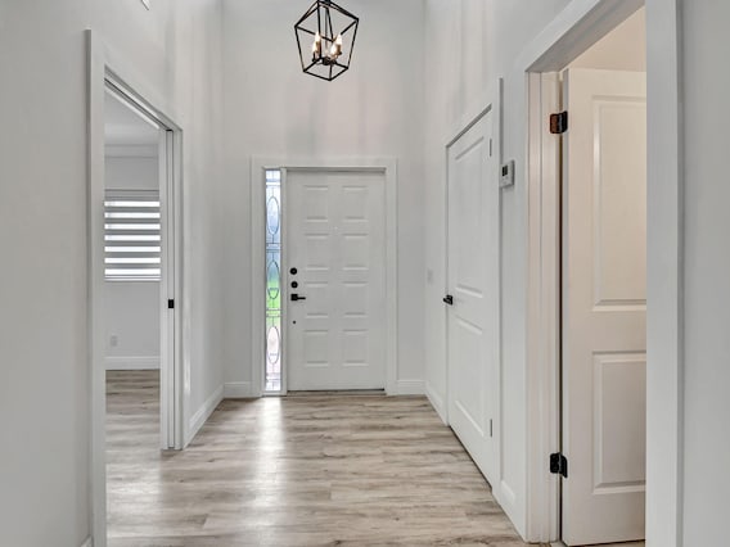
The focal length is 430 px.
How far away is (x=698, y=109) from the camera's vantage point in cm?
104

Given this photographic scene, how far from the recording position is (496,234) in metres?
2.19

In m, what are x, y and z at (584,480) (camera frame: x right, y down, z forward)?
(0.91, 0.87, 1.86)

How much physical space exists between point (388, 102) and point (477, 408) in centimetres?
268

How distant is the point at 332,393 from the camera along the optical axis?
3.89 meters

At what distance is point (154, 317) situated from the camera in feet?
15.8

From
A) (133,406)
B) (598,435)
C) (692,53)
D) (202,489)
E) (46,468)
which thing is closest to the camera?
(692,53)

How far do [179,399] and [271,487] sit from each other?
0.88m

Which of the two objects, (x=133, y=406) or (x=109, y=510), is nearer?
(x=109, y=510)

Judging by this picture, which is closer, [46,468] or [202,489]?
[46,468]

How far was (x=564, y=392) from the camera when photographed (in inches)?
73.6

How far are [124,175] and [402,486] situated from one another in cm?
443

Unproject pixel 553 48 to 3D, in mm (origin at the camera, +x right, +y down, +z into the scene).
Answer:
(696, -837, 1640)

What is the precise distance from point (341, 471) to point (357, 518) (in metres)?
0.45

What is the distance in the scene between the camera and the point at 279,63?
3.77 m

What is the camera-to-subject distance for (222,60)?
370 centimetres

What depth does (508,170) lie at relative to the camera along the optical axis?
2035mm

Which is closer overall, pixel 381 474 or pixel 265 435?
pixel 381 474

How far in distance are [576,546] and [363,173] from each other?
9.97 ft

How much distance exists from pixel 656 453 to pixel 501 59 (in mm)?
1796

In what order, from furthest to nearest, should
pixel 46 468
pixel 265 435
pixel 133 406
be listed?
pixel 133 406 → pixel 265 435 → pixel 46 468

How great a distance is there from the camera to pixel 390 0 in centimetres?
385

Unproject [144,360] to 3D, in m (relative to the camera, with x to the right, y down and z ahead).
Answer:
(-2.48, 0.97, 4.79)
